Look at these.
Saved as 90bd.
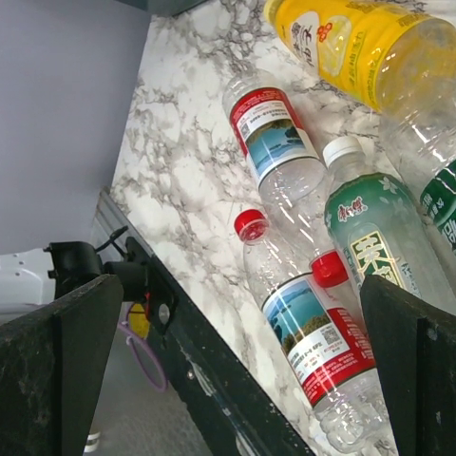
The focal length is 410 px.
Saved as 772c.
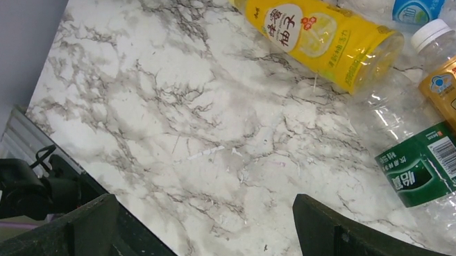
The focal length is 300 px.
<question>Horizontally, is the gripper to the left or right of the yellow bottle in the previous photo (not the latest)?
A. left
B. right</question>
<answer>A.</answer>
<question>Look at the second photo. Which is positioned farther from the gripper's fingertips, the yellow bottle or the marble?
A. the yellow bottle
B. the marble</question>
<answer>B.</answer>
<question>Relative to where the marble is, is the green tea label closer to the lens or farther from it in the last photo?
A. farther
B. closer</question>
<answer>B.</answer>
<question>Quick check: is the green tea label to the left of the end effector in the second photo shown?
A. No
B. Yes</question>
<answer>A.</answer>
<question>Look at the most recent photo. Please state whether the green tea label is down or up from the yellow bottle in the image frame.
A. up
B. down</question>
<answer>B.</answer>
